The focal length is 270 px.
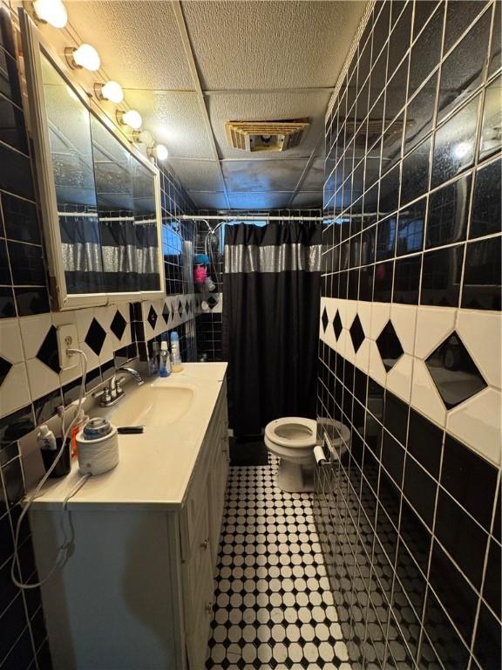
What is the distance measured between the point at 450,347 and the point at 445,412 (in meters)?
0.12

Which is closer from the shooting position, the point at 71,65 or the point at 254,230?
the point at 71,65

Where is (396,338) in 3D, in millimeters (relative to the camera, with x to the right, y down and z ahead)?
(357, 10, 664)

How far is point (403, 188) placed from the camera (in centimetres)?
64

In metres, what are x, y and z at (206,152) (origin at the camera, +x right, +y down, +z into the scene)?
(-0.26, -1.06, 1.58)

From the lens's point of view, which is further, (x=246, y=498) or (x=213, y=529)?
(x=246, y=498)

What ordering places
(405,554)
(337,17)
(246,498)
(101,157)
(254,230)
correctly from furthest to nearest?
(254,230)
(246,498)
(101,157)
(337,17)
(405,554)

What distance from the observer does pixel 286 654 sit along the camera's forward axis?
103cm

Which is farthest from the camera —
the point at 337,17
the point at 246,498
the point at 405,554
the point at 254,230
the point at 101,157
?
the point at 254,230

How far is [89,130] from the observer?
937mm

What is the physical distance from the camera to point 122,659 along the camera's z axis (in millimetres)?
715

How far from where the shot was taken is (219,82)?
3.49ft

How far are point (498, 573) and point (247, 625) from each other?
1182mm

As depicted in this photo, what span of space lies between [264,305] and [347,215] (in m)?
1.45

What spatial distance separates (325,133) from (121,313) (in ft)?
4.28

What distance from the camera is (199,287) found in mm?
2578

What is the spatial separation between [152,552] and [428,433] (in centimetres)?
69

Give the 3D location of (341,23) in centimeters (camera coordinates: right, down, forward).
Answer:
(28, -97, 84)

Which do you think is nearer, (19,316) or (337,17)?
(19,316)

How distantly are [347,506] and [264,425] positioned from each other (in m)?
1.48

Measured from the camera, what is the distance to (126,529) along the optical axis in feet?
2.14

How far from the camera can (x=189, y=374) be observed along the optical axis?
152cm

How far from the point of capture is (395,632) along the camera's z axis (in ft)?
2.24
